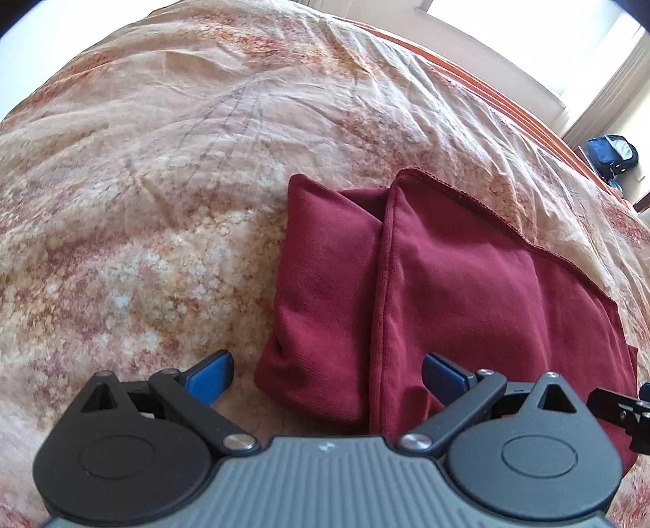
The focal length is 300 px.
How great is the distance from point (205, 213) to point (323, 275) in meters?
0.083

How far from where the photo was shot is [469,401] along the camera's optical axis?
0.077 meters

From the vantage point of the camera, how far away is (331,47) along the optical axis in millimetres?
316

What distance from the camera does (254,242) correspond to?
0.175 m

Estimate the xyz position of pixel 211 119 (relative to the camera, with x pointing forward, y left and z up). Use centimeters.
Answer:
(20.2, 9.3, 12.9)

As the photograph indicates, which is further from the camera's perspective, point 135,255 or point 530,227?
point 530,227

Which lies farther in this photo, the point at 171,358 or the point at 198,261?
the point at 198,261

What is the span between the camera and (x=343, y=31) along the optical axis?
0.342 metres

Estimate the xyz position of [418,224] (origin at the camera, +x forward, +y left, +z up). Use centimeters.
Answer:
(21.3, -6.7, 4.2)

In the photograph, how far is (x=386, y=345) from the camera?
0.148 m

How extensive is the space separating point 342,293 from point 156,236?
0.112 meters

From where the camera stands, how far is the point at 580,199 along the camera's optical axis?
47.4cm

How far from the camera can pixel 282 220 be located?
0.617 ft

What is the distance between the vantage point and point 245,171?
0.188 meters

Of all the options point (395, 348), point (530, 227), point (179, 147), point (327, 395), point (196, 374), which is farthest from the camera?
point (530, 227)

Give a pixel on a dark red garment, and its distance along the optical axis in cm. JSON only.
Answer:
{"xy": [467, 293], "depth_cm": 19.0}

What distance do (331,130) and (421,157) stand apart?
97 mm

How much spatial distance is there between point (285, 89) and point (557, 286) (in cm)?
33.9
